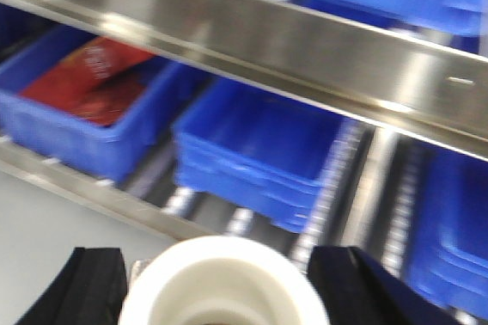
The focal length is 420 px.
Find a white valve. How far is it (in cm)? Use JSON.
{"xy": [220, 309], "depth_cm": 12.2}
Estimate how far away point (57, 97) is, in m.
1.016
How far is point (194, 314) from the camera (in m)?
0.121
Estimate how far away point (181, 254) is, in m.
0.112
